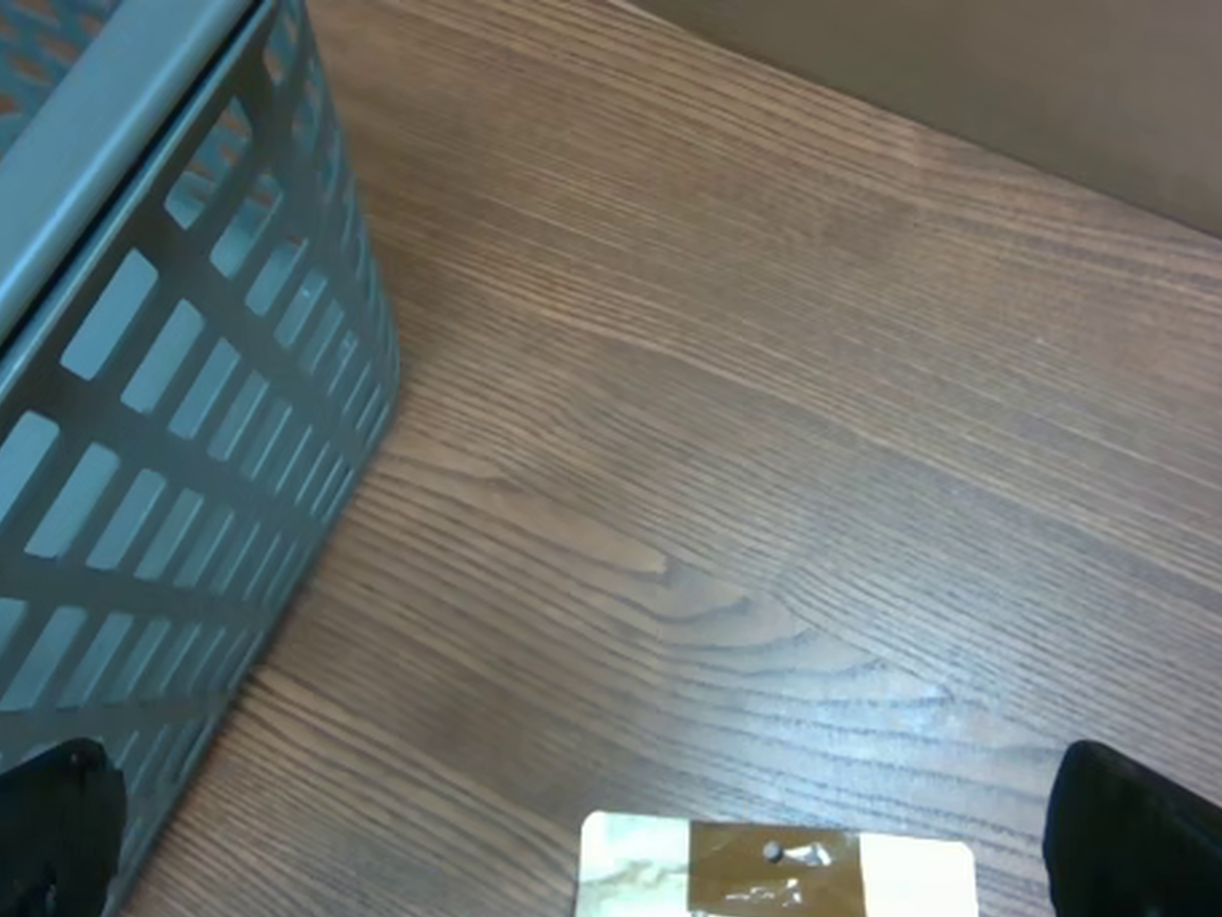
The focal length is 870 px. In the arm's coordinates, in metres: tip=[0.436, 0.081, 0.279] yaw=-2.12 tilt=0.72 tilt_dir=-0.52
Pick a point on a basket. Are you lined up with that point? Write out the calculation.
Basket: pixel (38, 403)
Where the gripper would land if lowered vertically: (586, 742)
Error right in the picture ≈ -0.093 m
Error up in the picture ≈ 0.060 m
Picture right, in the arm's axes = (cos(yaw), sin(yaw)) = (cos(-2.12), sin(-2.12)) = (-0.522, -0.853)
Picture up, in the arm's axes = (-sin(yaw), cos(yaw)) = (0.853, -0.522)
Move = error right · picture right + error up · picture up = -0.093 · (-0.522, -0.853) + 0.060 · (0.853, -0.522) = (0.100, 0.048) m
New position = tip + move = (0.436, 0.081) + (0.100, 0.048) = (0.536, 0.129) m
Length of the move = √(0.100² + 0.048²) = 0.111 m
Lined up (within 0.02 m)? 0.111 ≥ 0.02, so no
